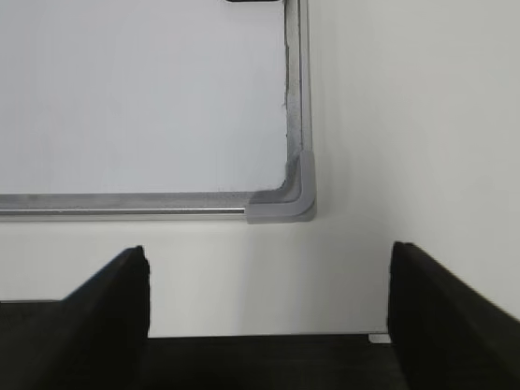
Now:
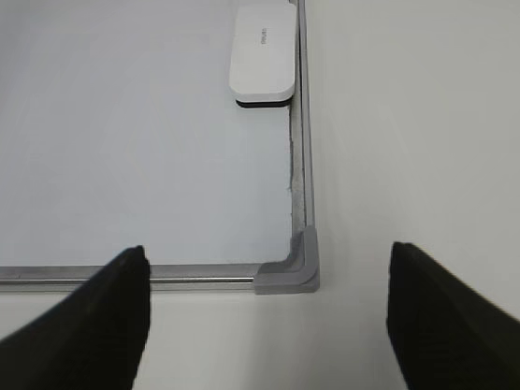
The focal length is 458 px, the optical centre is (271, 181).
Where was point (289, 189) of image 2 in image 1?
[284, 105]
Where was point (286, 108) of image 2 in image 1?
[281, 3]
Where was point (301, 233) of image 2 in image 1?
[297, 158]
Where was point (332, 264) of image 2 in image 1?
[330, 191]
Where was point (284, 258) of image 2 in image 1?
[279, 186]
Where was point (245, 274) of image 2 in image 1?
[236, 204]
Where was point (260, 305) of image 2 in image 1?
[253, 235]
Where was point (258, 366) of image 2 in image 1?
[252, 297]
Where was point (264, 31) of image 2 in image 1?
out of view
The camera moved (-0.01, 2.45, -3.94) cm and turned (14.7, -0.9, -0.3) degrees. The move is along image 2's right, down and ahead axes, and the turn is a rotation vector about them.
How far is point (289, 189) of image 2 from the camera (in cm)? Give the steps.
Match in image 1: (284, 105)
Lens distortion: small
With the camera's turn undone = (284, 105) rotated by (-14.7, 0.9, 0.3) degrees = (291, 223)
Parallax in y = 223 - 189 = 34 px
Pixels from centre = 223 - 181 = 42 px
Depth = (focal length * move down - pixels from centre * move ahead) / parallax = (458 * 2.45 - 42 * (-3.94)) / 34 = (1122.1 - (-165.48)) / 34 = 1287.58 / 34 = 37.9 cm
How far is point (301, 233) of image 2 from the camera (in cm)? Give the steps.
Match in image 1: (297, 158)
Lens distortion: small
With the camera's turn undone = (297, 158) rotated by (-14.7, 0.9, 0.3) degrees = (305, 277)
Parallax in y = 277 - 233 = 44 px
Pixels from centre = 277 - 181 = 96 px
Depth = (focal length * move down - pixels from centre * move ahead) / parallax = (458 * 2.45 - 96 * (-3.94)) / 44 = (1122.1 - (-378.24)) / 44 = 1500.34 / 44 = 34.1 cm
